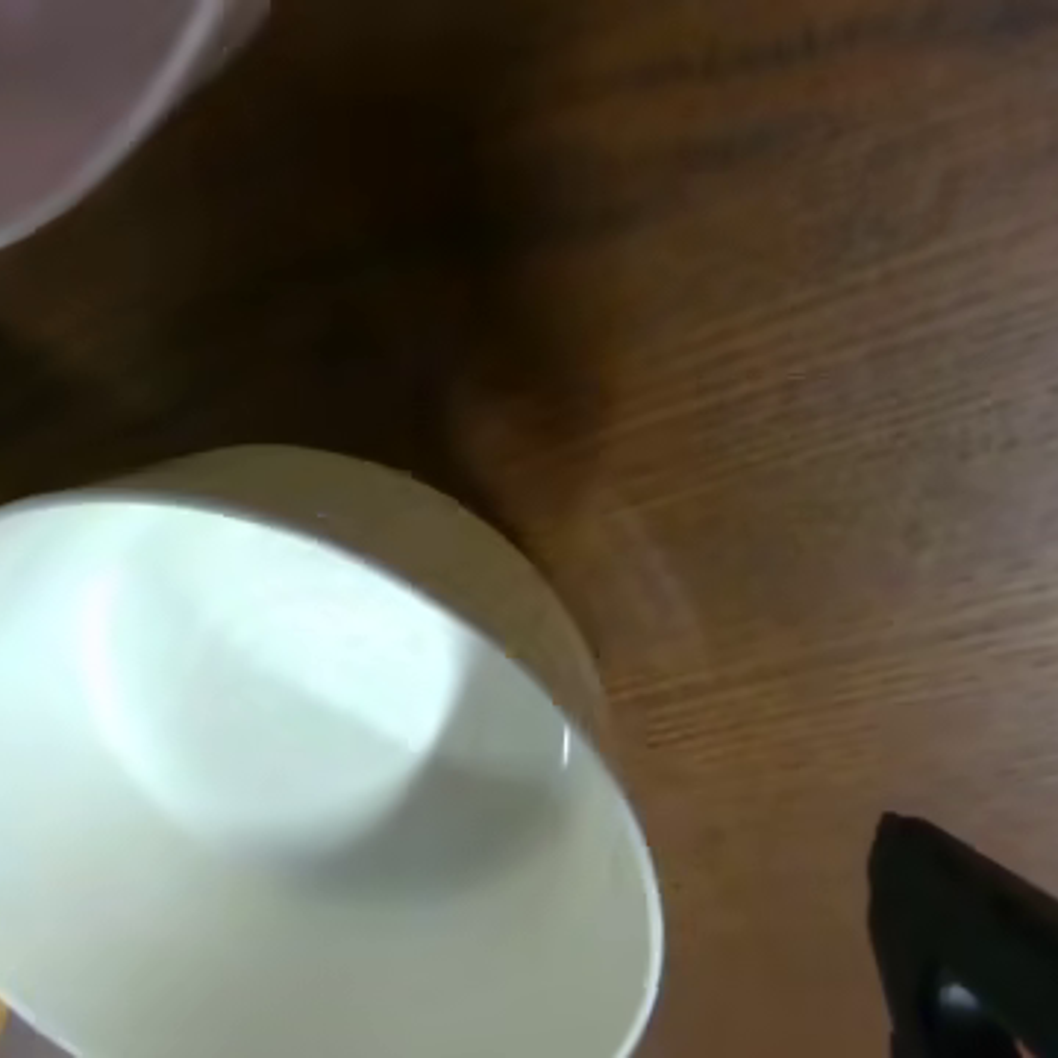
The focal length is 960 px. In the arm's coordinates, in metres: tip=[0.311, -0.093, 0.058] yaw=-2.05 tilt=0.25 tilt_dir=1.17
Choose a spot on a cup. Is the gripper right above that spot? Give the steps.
Cup: pixel (224, 680)
Where the gripper would land: (510, 562)
Offset right in the picture ≈ -0.051 m
Offset up in the picture ≈ -0.030 m
Picture right, in the arm's axes = (cos(yaw), sin(yaw)) = (cos(-2.05), sin(-2.05)) = (-0.461, -0.887)
Picture up, in the arm's axes = (-sin(yaw), cos(yaw)) = (0.887, -0.461)
Move = offset right * picture right + offset up * picture up = -0.051 * (-0.461, -0.887) + (-0.030) * (0.887, -0.461) = (-0.003, 0.059) m
Target = tip + move = (0.311, -0.093) + (-0.003, 0.059) = (0.308, -0.034) m
Distance to move = sqrt((-0.003)^2 + 0.059^2) = 0.059 m
Lined up (within 0.02 m)? 0.059 >= 0.02, so no
